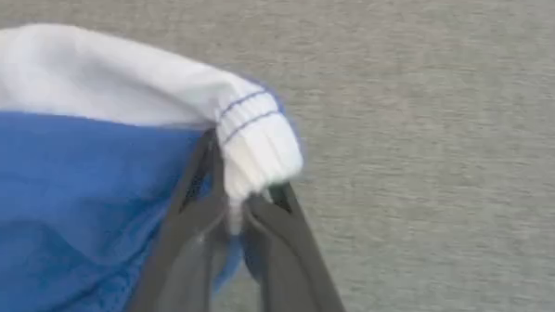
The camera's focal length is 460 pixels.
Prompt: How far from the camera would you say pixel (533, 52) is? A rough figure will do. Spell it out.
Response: One hundred seventy-six millimetres.

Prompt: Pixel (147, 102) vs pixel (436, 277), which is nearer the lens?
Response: Pixel (147, 102).

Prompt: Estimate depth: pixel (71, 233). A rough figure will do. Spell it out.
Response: One hundred thirty-eight millimetres.

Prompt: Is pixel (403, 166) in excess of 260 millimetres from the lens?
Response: No.

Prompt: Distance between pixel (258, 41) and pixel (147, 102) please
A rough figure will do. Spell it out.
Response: Fifty-eight millimetres.

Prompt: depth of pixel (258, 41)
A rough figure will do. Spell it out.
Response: One hundred sixty-nine millimetres.

